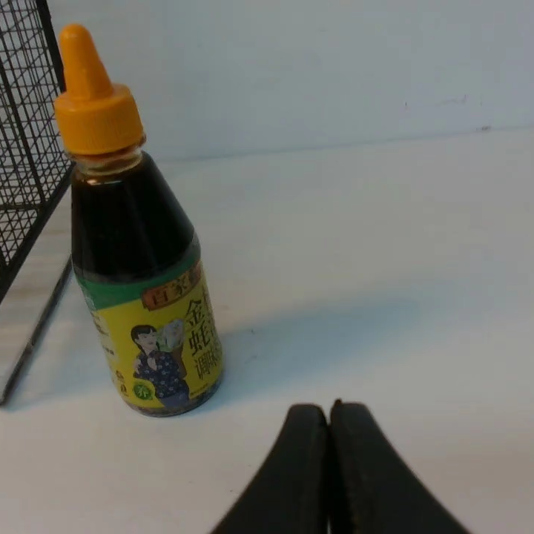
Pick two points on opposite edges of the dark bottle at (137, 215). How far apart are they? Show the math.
True span ≈ 4.7 cm
Opposite edges: (71, 239), (178, 201)
Span in pixels = sqrt((178 - 71)^2 + (239 - 201)^2) = 114 px
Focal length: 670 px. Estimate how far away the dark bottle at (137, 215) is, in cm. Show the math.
Distance from the camera = focal length * true span / span in pixels = 670 * 4.7 / 114 = 27.6 cm
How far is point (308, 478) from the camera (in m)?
0.088
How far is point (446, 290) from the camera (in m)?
0.406
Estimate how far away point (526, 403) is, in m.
0.325
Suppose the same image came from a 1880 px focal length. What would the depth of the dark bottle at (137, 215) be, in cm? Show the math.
Distance from the camera = focal length * true span / span in pixels = 1880 * 4.7 / 114 = 77.5 cm
